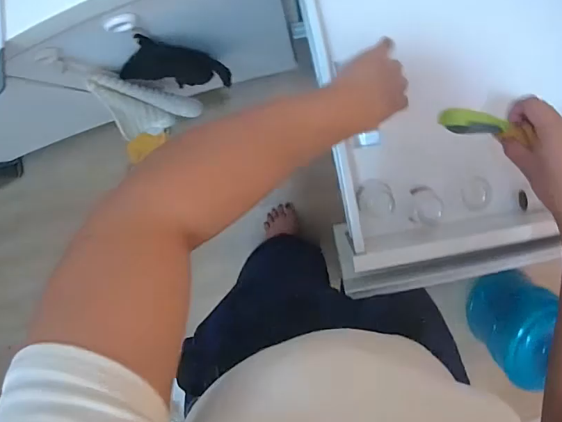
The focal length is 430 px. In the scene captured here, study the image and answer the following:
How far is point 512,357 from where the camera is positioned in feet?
2.963

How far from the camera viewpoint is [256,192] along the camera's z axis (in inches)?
12.15

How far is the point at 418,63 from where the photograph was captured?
50.1 centimetres

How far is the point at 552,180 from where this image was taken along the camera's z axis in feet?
1.027

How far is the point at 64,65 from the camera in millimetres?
529

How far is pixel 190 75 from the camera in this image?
70.9cm

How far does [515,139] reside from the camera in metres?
0.362

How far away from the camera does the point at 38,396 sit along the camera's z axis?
138 millimetres

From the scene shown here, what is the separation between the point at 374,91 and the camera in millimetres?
397
